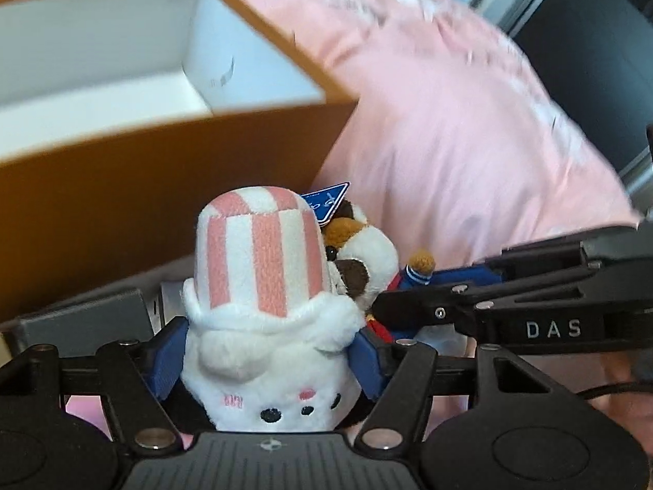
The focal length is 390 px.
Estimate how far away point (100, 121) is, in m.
0.310
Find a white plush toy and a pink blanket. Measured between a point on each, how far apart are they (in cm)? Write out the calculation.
White plush toy: at (269, 335), depth ≈ 13.1 cm
Pink blanket: at (456, 152), depth ≈ 24.7 cm
Offset across the image ≈ 16.1 cm
Depth offset = 24.7 − 13.1 = 11.6 cm
Total distance = √(offset across the image² + depth offset²) = √(16.1² + 11.6²) = 19.8 cm
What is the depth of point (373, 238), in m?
0.201
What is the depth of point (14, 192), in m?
0.136
